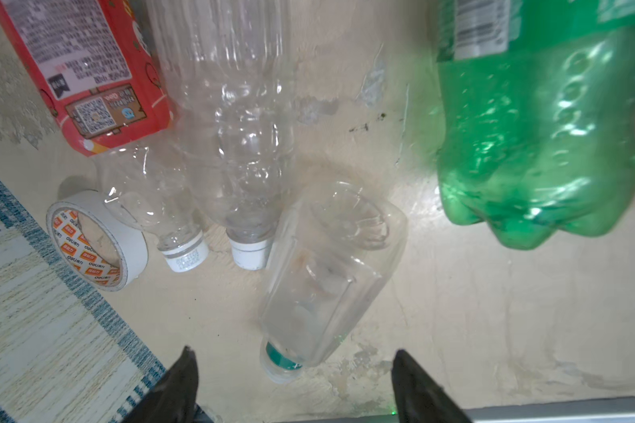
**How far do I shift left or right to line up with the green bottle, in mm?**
The lateral offset of the green bottle from the gripper fingertips is 73 millimeters to the right.

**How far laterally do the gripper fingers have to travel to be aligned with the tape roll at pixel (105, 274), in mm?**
Measured left/right from the fingertips, the tape roll sits 189 millimeters to the left.

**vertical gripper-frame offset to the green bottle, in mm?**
In the gripper frame, the vertical correction needed to align with the green bottle is 92 millimeters up.

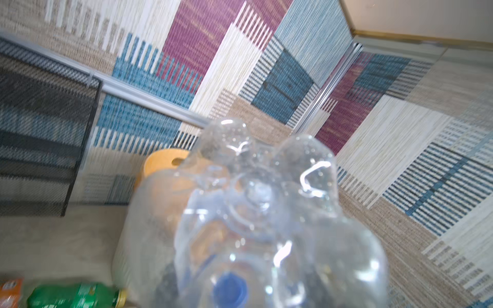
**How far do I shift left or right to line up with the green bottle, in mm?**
The lateral offset of the green bottle from the gripper fingertips is 298 millimeters to the left.

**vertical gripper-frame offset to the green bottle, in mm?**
In the gripper frame, the vertical correction needed to align with the green bottle is 305 millimeters down.

